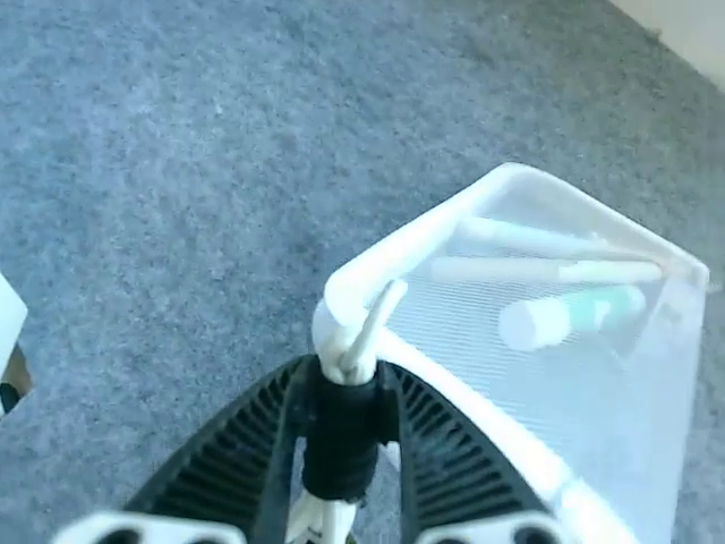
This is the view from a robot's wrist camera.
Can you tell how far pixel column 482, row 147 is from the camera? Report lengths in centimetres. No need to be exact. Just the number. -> 34
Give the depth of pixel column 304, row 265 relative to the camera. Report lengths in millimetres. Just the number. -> 258
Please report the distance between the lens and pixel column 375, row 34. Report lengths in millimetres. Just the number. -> 383
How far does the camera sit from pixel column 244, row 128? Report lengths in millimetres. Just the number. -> 300
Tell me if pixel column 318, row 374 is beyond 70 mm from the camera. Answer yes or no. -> yes
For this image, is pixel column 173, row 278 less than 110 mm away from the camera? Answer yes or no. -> no
